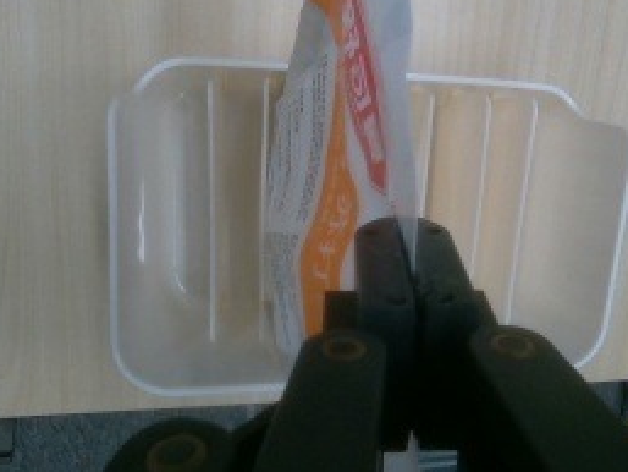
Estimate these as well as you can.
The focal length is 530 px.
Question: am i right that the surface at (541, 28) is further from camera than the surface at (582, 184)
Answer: Yes

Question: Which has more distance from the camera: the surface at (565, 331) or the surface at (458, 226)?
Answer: The surface at (458, 226)

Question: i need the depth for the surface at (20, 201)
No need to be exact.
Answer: 296 mm

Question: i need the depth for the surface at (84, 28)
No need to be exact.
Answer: 279 mm

